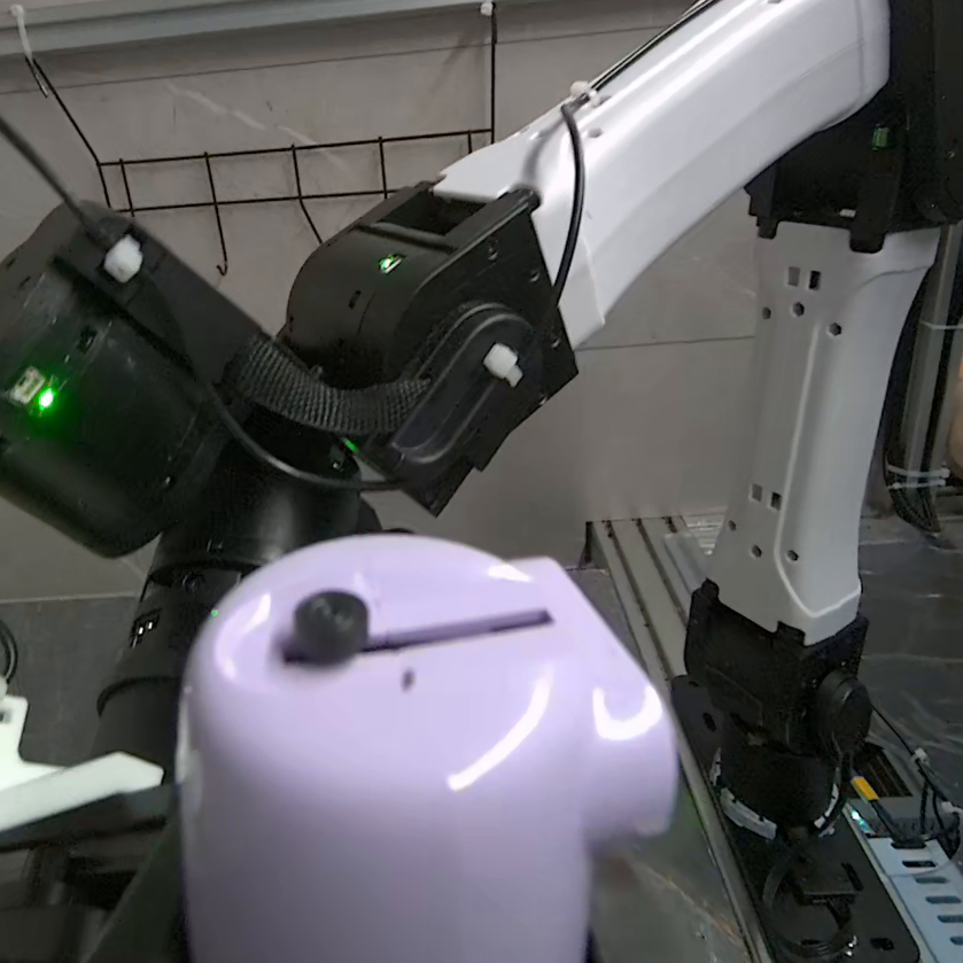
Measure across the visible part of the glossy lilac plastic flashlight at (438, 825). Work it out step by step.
True span ≈ 4.5 cm
Endpoints: (180, 825), (667, 825)
Span in the image = 667 − 180 = 487 px
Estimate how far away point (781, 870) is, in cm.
43.1
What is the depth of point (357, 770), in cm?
6.1
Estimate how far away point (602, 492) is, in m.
0.803
